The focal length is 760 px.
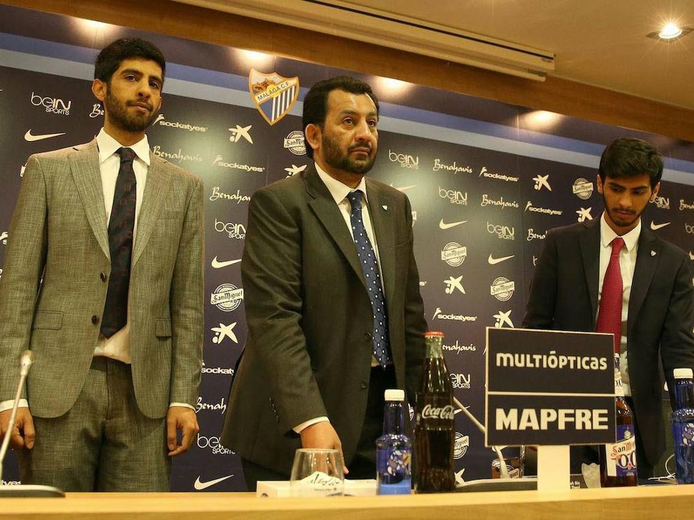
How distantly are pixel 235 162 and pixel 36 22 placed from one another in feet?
3.91

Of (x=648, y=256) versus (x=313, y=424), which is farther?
(x=648, y=256)

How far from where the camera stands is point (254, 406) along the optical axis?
1752 mm

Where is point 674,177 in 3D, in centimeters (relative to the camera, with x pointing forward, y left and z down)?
(549, -236, -60)

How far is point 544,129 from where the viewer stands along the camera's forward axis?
5.10m

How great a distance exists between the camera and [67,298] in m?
1.88

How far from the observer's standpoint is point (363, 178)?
6.53 ft

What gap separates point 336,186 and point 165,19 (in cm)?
271

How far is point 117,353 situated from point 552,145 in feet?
12.7

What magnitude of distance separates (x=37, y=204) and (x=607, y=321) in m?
1.64

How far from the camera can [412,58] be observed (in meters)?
4.85

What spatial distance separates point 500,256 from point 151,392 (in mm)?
3223

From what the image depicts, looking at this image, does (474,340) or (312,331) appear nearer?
(312,331)

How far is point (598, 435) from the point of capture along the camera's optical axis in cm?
128

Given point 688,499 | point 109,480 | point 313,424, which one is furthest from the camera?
point 109,480

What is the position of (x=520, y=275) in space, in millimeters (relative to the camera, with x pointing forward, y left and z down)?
(4787, -1093, 96)

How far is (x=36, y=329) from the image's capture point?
6.12ft

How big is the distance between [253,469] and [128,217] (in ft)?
2.45

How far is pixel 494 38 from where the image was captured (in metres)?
4.81

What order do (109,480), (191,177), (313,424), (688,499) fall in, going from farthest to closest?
(191,177), (109,480), (313,424), (688,499)

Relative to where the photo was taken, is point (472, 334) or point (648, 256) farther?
point (472, 334)

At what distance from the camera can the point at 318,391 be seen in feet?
5.27

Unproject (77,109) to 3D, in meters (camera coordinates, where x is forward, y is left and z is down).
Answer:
(3.76, 1.34, -0.75)
